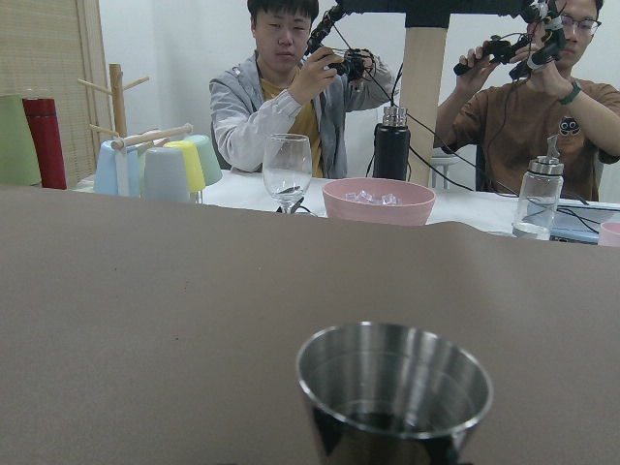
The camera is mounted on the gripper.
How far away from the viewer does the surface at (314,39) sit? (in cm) 125.3
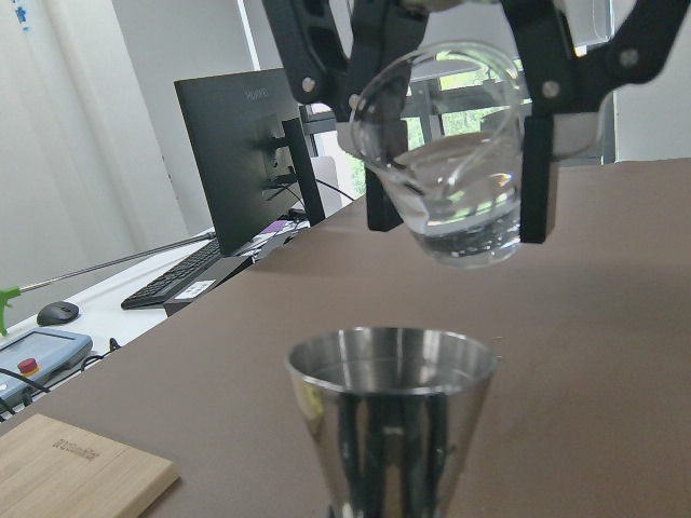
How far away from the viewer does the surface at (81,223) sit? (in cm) 261.3
